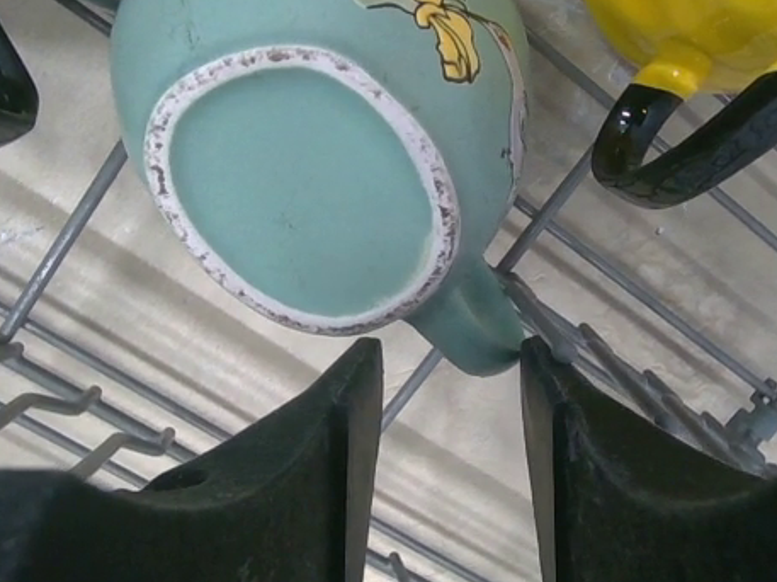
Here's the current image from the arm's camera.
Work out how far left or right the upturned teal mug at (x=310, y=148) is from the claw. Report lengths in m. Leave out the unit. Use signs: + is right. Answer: -0.020
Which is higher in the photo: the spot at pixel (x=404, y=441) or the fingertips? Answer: the fingertips
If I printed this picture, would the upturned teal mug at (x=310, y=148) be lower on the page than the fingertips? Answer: no
